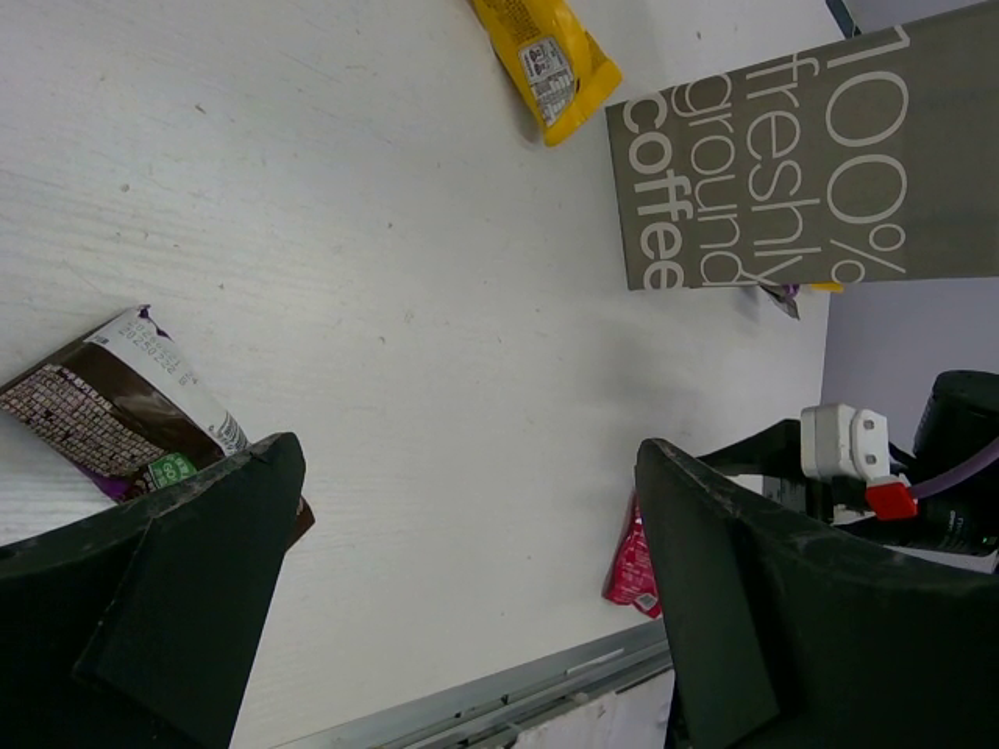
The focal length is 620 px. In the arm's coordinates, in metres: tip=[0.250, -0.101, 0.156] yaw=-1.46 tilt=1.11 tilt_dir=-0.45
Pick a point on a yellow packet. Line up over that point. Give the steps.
Yellow packet: at (564, 74)
Going straight down, the gripper lands at: (224, 415)
Gap right in the picture: about 0.165 m
Gap up in the picture: about 0.177 m
Picture right, in the arm's axes = (cos(yaw), sin(yaw)) = (cos(-1.46), sin(-1.46)) = (0.111, -0.994)
Picture up, in the arm's axes = (-sin(yaw), cos(yaw)) = (0.994, 0.111)
Move = gap right * picture right + gap up * picture up = 0.165 * (0.111, -0.994) + 0.177 * (0.994, 0.111) = (0.194, -0.144) m
New position = tip + move = (0.250, -0.101) + (0.194, -0.144) = (0.444, -0.245) m
Length of the move = sqrt(0.194^2 + (-0.144)^2) = 0.242 m
Lined up to begin with (within 0.02 m)? 0.242 >= 0.02, so no
